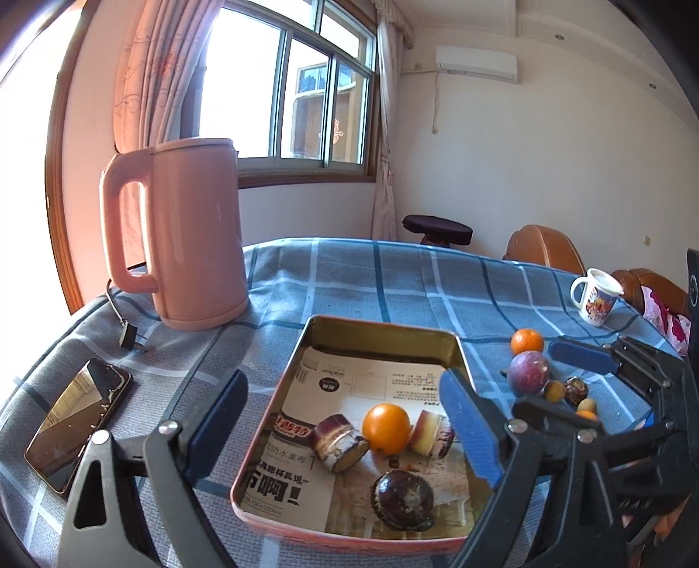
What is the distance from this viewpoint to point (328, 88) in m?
1.454

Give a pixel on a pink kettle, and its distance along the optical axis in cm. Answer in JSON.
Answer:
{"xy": [192, 236], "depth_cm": 26.6}

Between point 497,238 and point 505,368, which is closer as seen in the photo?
point 505,368

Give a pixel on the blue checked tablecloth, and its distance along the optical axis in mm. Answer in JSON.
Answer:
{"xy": [393, 280], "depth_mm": 422}

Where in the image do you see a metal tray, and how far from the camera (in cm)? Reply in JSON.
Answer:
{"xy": [380, 326], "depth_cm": 26.1}

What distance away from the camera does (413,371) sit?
0.263 m

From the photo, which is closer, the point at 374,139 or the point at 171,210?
the point at 171,210

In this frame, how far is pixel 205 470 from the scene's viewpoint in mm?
66

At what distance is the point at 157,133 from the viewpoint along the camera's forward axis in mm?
584

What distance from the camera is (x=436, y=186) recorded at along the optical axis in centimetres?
229.7

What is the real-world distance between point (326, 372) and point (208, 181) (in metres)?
0.245

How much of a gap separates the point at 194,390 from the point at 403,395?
0.634ft

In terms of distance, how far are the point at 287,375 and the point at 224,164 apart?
0.246 m

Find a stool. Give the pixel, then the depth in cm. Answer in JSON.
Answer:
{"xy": [437, 230], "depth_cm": 194.9}

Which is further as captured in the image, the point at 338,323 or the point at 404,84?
the point at 404,84

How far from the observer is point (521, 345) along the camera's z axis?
0.907ft

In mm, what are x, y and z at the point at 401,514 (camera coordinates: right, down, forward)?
(34, 122, 112)

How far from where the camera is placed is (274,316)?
1.097 feet

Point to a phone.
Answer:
(78, 420)

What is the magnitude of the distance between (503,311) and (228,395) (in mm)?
442

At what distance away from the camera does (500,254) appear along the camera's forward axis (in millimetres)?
2219

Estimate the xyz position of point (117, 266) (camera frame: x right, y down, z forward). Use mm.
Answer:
(-247, -36, 215)

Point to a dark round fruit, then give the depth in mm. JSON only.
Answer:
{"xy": [402, 494], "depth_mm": 123}
